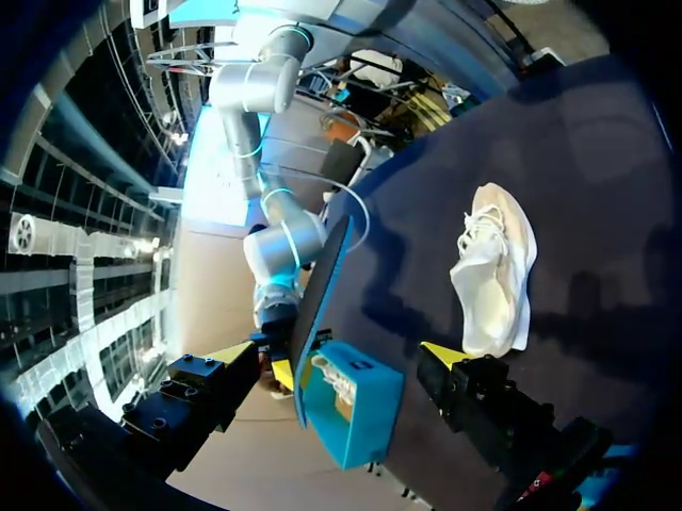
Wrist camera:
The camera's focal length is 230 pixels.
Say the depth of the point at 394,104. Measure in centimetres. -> Looks like 201.6cm.
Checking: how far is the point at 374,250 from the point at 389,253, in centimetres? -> It comes to 8.2cm.
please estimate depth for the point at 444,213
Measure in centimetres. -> Maybe 46.2cm.
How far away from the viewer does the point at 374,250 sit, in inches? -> 28.2in from the camera.
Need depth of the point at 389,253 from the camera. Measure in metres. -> Looks like 0.642m.
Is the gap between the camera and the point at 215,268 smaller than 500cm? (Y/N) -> Y
